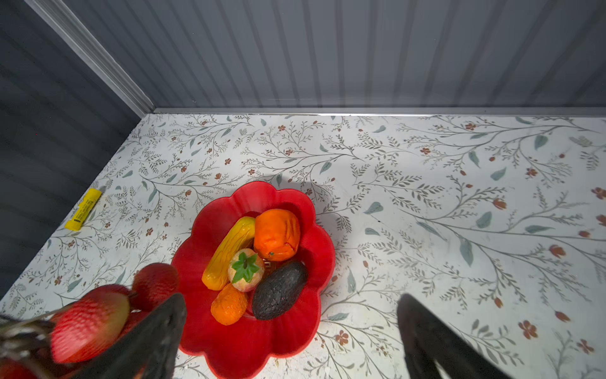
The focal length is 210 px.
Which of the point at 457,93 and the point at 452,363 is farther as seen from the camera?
the point at 457,93

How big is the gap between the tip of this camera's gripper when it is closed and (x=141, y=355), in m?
0.054

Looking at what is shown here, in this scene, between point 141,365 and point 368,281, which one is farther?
point 368,281

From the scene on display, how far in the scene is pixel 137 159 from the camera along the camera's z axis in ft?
1.908

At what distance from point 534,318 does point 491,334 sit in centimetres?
5.0

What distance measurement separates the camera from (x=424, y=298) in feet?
0.911

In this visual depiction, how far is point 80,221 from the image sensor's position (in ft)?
1.631

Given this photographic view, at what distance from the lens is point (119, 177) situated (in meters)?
0.561

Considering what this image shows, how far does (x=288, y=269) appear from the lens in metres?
0.286

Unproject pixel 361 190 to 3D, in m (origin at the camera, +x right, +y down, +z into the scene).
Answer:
(0.122, 0.010, 0.374)

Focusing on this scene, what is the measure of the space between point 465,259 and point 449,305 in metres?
0.063

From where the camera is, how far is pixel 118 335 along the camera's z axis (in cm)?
14.8

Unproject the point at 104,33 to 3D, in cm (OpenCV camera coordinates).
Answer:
(-48.0, -36.1, 54.3)

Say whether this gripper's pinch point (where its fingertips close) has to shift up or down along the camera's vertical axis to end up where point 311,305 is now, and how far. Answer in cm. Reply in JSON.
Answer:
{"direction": "down", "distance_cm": 9.4}

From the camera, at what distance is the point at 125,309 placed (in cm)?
15.4

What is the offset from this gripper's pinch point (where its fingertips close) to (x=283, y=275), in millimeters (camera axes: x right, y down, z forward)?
(-11, 63, 190)

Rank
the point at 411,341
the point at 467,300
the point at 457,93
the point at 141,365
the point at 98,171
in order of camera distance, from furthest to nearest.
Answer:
the point at 98,171
the point at 457,93
the point at 467,300
the point at 411,341
the point at 141,365

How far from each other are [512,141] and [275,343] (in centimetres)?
46.9

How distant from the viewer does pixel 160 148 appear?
1.901 feet

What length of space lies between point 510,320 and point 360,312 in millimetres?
168

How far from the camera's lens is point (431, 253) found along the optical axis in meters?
0.301

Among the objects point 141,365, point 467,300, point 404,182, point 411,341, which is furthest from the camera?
point 404,182

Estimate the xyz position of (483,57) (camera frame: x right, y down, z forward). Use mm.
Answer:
(321, -200, 356)

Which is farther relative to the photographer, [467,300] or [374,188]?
[374,188]

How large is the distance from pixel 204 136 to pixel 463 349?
1.938 feet

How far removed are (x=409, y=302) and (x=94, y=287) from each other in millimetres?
556

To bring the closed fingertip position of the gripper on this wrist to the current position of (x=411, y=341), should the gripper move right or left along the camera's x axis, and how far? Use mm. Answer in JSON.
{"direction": "right", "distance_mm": 50}
